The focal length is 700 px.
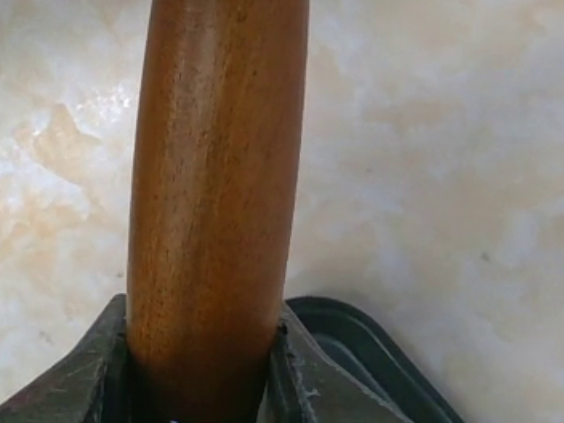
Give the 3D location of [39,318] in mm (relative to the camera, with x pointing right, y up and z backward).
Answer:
(-114, -50, -315)

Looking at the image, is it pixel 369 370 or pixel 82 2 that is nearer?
pixel 369 370

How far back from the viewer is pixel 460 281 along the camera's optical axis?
312 mm

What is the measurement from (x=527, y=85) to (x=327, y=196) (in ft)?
0.340

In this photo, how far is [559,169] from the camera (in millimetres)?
318

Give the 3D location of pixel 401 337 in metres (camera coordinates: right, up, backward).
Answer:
(0.052, -0.055, -0.309)

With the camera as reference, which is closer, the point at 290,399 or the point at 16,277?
the point at 290,399

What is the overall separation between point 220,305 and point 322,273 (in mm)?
216

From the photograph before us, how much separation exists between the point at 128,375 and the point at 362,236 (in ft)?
0.713

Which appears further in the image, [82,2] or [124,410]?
[82,2]

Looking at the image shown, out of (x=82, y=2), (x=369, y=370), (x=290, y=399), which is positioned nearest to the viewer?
(x=290, y=399)

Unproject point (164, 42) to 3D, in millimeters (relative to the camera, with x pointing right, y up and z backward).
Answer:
(-17, 24, -99)

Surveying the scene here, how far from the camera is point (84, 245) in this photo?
320 millimetres

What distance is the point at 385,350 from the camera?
0.286m

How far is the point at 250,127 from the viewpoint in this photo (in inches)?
3.85

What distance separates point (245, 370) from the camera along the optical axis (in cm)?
10.7

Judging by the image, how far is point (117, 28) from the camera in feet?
1.100

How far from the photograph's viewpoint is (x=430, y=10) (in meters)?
0.331

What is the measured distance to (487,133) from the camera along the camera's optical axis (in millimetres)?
322

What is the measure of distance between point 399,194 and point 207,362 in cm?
22.7

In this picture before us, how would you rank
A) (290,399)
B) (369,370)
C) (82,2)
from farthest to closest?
(82,2) > (369,370) > (290,399)

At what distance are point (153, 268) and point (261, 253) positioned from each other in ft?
0.053

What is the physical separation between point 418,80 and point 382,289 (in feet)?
0.320
